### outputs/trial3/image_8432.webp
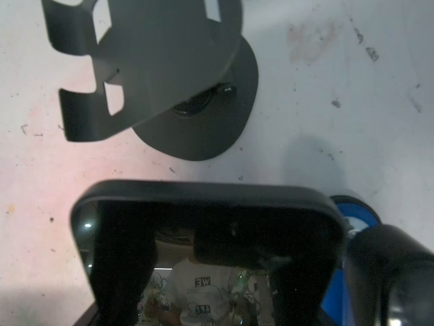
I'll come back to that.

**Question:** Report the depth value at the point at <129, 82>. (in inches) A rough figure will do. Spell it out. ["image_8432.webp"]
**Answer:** Three inches

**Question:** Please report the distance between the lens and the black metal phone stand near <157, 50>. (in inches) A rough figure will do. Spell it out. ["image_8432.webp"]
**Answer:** Three inches

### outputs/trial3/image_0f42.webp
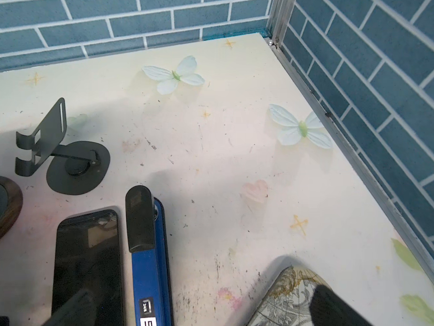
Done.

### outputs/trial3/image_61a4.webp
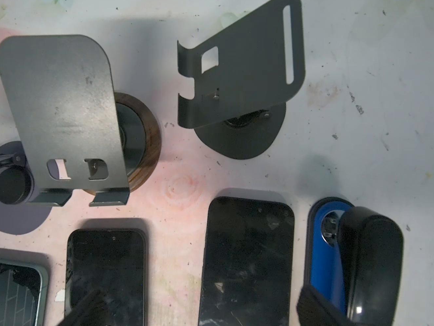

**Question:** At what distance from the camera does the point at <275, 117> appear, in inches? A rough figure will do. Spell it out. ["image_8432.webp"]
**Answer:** Six inches

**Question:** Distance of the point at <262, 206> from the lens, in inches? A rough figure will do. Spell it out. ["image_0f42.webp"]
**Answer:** Twelve inches

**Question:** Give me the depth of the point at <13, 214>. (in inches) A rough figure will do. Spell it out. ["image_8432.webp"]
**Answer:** Six inches

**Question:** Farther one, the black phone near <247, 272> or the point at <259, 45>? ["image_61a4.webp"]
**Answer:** The black phone near <247, 272>

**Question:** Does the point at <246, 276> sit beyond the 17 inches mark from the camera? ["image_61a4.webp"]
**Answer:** No

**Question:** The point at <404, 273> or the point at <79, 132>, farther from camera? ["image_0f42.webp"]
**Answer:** The point at <79, 132>

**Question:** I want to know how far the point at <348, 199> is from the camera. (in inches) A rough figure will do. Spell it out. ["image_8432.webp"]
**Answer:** Five inches

